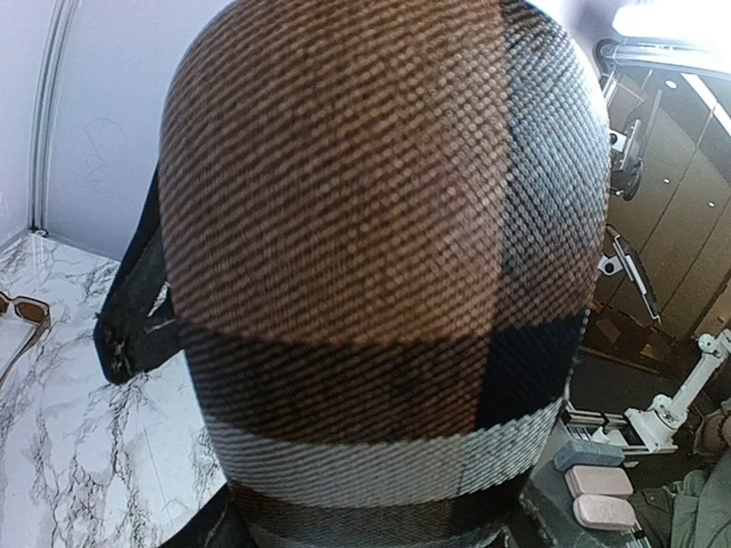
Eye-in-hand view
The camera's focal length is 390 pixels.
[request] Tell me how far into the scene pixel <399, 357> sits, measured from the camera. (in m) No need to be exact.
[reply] approx. 0.05 meters
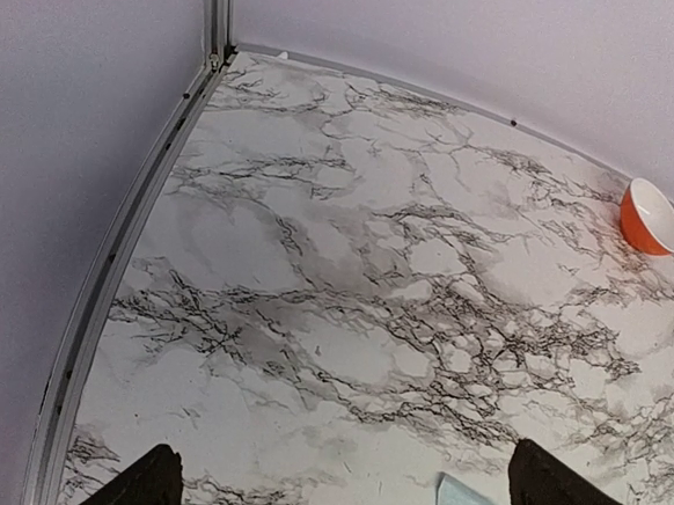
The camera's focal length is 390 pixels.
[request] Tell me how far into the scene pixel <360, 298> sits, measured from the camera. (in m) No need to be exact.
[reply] approx. 0.32 meters
